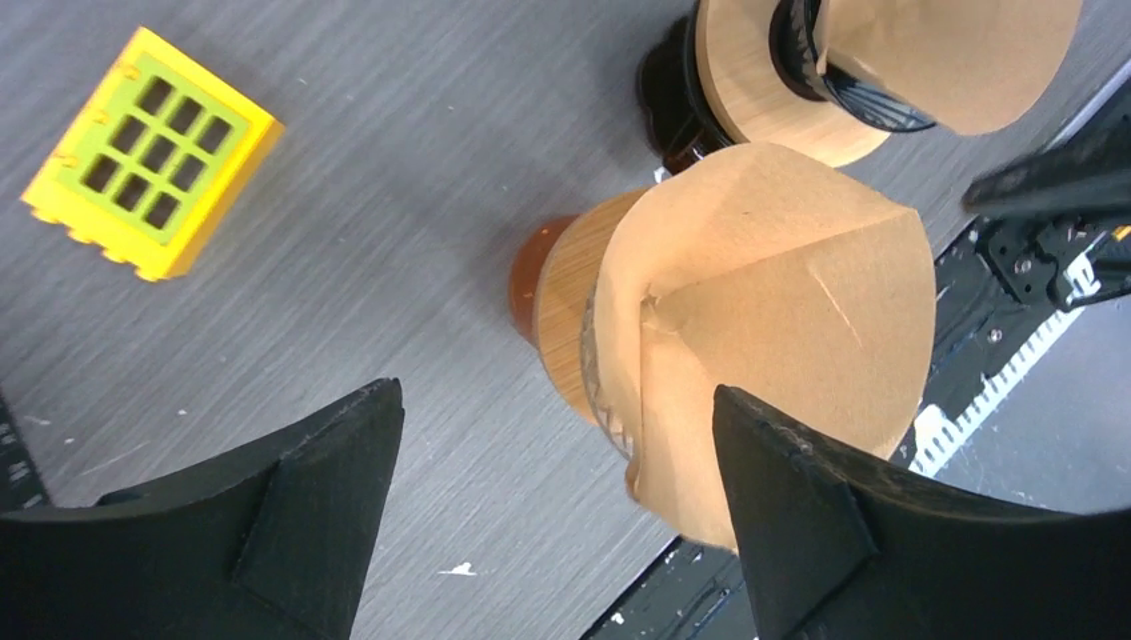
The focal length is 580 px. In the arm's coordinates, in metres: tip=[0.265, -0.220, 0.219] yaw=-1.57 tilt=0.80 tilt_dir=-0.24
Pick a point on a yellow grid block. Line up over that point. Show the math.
Yellow grid block: at (150, 154)
Spot straight below the gripper: (481, 319)
Offset right in the picture ≈ -0.156 m
Offset up in the picture ≈ 0.085 m
Picture right, in the arm's axes = (cos(yaw), sin(yaw)) = (cos(-1.57), sin(-1.57)) = (0.001, -1.000)
Picture up, in the arm's axes = (-sin(yaw), cos(yaw)) = (1.000, 0.001)
Move = offset right × picture right + offset up × picture up = -0.156 × (0.001, -1.000) + 0.085 × (1.000, 0.001) = (0.085, 0.156) m
Goal = tip + move = (0.265, -0.220) + (0.085, 0.156) = (0.350, -0.064) m
Distance to move = √(0.085² + 0.156²) = 0.178 m
Lined up already (within 0.02 m)? 0.178 ≥ 0.02, so no
